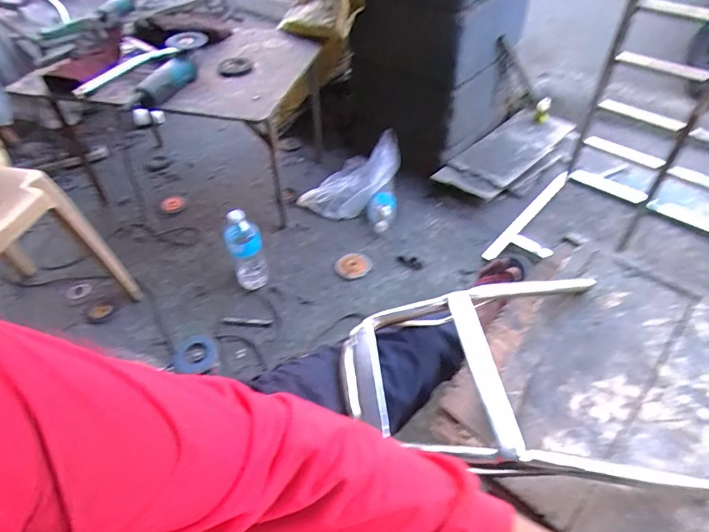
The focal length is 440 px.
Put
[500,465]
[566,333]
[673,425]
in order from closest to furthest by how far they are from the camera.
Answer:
1. [500,465]
2. [673,425]
3. [566,333]

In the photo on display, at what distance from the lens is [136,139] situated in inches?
71.92

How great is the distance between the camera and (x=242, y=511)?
0.26 m

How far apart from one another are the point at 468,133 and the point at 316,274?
68.9 centimetres

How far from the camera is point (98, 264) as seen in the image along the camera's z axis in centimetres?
129.4

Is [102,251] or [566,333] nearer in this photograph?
[566,333]

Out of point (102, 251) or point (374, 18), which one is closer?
point (102, 251)

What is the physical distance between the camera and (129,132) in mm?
1828

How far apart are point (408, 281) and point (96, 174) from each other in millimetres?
1291

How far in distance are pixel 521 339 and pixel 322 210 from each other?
0.93m

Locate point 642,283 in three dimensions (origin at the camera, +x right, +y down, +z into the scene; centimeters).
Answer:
(44.5, 2.6, 67.4)

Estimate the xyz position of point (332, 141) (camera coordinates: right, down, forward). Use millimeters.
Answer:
(-81, -467, 1634)

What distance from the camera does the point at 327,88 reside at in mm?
1640

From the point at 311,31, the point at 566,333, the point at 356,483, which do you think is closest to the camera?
the point at 356,483

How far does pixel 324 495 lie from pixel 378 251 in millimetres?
1065

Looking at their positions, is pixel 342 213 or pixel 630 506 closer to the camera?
pixel 630 506

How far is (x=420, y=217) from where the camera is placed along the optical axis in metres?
1.39

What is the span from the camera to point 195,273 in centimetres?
127.8

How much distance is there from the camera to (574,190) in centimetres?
135.6

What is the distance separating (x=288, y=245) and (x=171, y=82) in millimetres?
532

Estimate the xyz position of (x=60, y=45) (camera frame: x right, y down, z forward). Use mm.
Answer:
(-1045, -787, 1556)

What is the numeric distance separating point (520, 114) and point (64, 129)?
1.86 metres

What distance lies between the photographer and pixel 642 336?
0.61 meters
